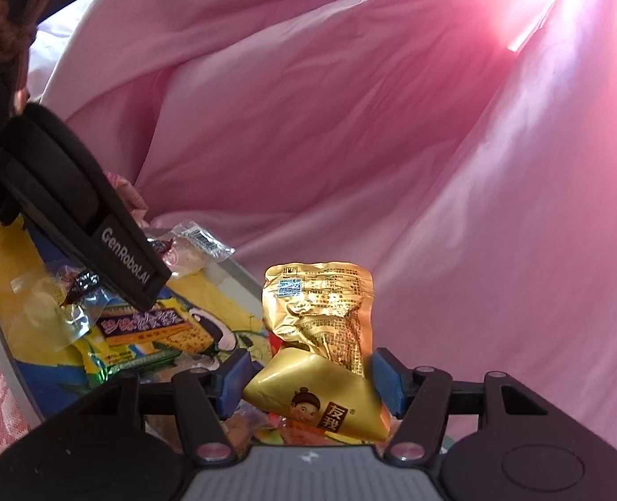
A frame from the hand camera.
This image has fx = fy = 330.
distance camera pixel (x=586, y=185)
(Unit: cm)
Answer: 23.3 cm
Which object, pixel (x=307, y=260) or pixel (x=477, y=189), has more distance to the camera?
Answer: Pixel (x=307, y=260)
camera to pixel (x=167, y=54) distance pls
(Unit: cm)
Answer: 27.6 cm
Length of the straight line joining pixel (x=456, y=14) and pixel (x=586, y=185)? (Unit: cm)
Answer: 26.2 cm
